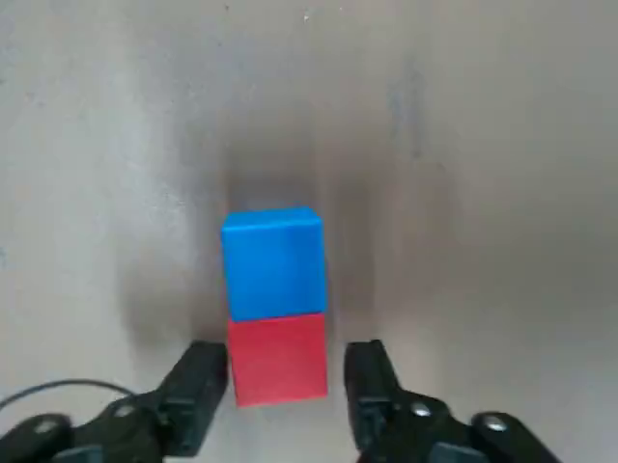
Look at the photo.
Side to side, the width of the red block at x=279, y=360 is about 1.4 inches.
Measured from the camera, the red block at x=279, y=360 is 5.4 inches away.
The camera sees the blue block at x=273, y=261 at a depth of 5.0 inches.
